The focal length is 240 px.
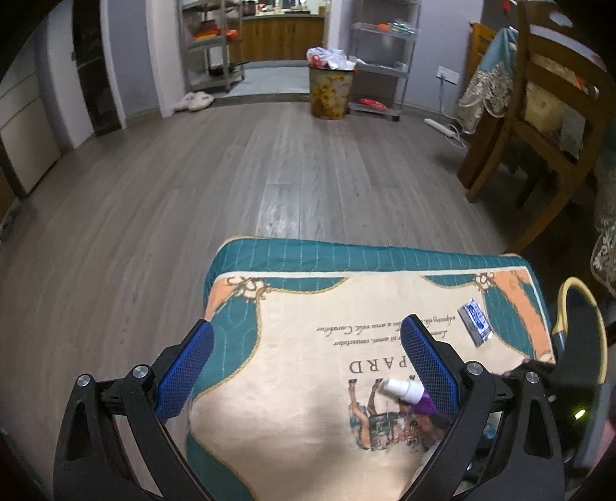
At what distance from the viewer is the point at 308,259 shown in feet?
0.91

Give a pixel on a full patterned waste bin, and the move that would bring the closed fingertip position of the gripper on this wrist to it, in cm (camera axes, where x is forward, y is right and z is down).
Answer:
[331,93], offset (84.5, 11.3, -83.5)

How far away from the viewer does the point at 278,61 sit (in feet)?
7.37

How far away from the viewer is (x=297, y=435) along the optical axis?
6.61 inches

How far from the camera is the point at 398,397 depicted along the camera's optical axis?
19.4 centimetres

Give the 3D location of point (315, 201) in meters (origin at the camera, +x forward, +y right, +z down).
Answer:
(0.698, 0.018, -0.159)

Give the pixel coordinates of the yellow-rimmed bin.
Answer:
(578,328)

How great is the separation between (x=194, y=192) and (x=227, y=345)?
2.131 ft

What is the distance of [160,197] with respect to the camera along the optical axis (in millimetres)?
696

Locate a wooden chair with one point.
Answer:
(544, 145)

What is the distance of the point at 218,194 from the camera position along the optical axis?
704 mm

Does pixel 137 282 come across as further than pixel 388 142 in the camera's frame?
No

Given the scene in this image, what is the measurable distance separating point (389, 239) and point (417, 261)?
0.35m

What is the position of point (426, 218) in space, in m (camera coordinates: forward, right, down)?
(0.684, 0.375, -0.115)

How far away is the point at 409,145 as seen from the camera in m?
0.99

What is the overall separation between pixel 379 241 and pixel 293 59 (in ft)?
9.63

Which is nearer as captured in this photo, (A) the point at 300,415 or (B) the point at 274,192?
(A) the point at 300,415

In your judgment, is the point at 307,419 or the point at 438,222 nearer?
the point at 307,419

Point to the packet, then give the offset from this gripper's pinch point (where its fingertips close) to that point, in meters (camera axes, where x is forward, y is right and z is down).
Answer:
[476, 322], offset (0.098, 0.204, 0.048)

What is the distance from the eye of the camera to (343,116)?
3.721 ft

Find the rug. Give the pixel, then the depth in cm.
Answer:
(308, 385), 19.9 cm

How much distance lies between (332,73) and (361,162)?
0.52 m
